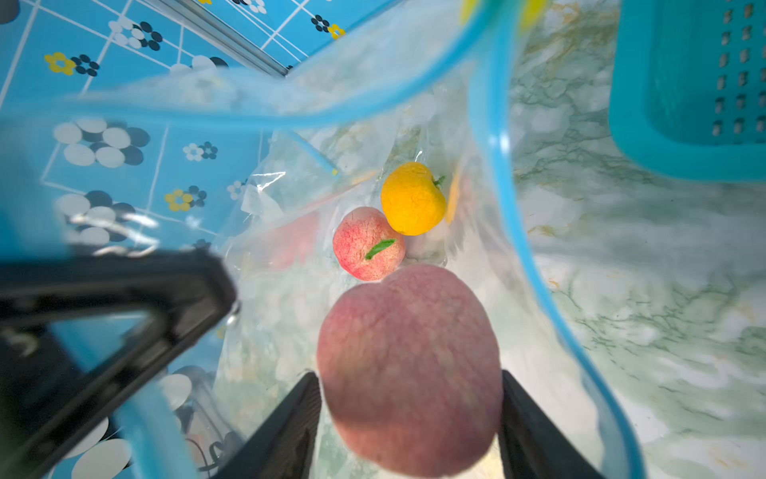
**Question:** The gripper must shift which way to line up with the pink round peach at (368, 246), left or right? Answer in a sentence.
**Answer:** In the photo, the pink round peach at (368, 246) is found to the left of the gripper.

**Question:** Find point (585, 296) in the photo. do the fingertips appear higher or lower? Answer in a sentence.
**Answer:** The fingertips are lower in the photo.

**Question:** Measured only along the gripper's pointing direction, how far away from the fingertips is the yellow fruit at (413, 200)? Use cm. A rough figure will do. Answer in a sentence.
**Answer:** Depth-wise, along the approach, the yellow fruit at (413, 200) lies in front of the fingers by 17 centimeters.

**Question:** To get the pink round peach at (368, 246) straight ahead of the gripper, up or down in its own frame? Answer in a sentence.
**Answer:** To aim directly at the pink round peach at (368, 246), the end effector must shift, in its own frame, down.

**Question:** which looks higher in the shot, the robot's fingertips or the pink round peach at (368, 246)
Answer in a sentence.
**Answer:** The pink round peach at (368, 246) is higher in the shot.

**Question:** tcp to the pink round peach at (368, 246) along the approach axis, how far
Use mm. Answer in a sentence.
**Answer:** The remaining forward travel before the fingers are even with the pink round peach at (368, 246) is 181 millimeters.

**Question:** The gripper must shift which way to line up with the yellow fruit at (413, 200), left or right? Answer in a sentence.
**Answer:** Compared with the jaws, the yellow fruit at (413, 200) is off to the right.

